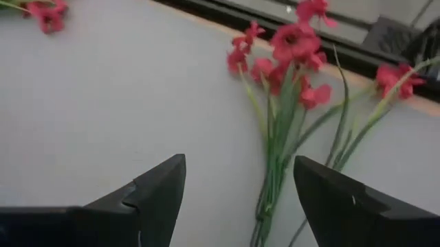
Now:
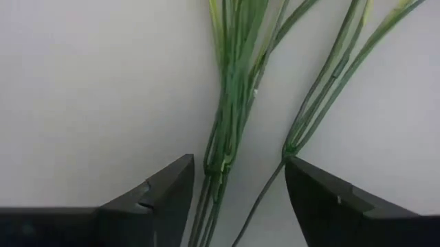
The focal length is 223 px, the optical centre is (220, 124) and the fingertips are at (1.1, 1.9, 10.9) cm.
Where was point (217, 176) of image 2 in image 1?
[264, 220]
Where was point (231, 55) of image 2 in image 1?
[272, 149]
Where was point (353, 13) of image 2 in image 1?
[343, 128]
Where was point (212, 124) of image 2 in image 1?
[260, 191]
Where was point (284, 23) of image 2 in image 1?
[300, 139]
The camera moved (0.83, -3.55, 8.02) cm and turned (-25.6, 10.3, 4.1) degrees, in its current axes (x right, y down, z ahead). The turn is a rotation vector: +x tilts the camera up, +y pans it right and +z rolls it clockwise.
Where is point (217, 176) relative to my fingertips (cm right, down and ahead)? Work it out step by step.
Match in image 1: (264, 220)
Lens distortion: small
With the camera's turn undone = (264, 220) rotated by (25.6, -10.3, -4.1) degrees = (224, 112)
Shift in y = 112 - 176 = -64 px
Pixels from centre = 112 - 124 = -12 px
Depth = (focal length · move down - pixels from centre · move ahead) / shift = (223 · (-3.55) - (-12) · 8.02) / (-64) = (-791.65 - (-96.24)) / (-64) = -695.41 / (-64) = 10.9 cm
Right of the camera = (x - centre x) · depth / focal length = (217 - 220) · 10.9 / 223 = -0.1 cm
Down from the camera = (y - centre y) · depth / focal length = (176 - 124) · 10.9 / 223 = 2.5 cm
Offset = (right, down, depth) - fingertips = (-0.1, 2.5, 10.9) - (1.1, 1.9, 10.9) = (-1.2, 0.6, 0.0) cm
Between the fingers? yes
